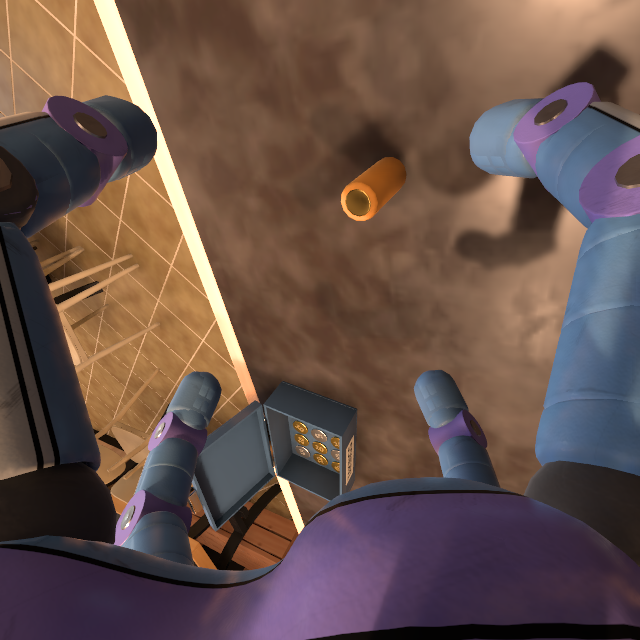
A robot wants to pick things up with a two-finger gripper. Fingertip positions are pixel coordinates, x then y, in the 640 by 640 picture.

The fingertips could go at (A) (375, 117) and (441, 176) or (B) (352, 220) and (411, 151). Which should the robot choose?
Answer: B

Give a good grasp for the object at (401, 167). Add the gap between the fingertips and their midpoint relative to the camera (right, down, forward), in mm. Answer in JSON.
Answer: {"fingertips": [[354, 157], [398, 213]], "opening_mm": 46, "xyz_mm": [37, -87, 258]}

